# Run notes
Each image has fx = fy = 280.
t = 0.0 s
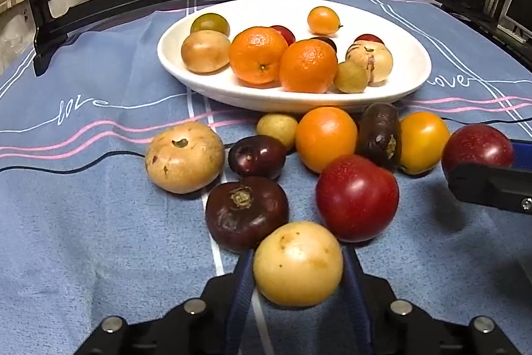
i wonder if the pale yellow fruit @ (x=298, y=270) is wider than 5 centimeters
nope
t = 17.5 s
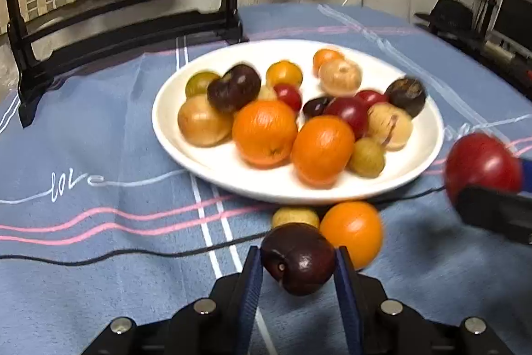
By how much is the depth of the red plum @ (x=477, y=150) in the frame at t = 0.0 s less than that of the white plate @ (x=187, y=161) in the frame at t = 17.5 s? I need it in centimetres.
5.5 centimeters
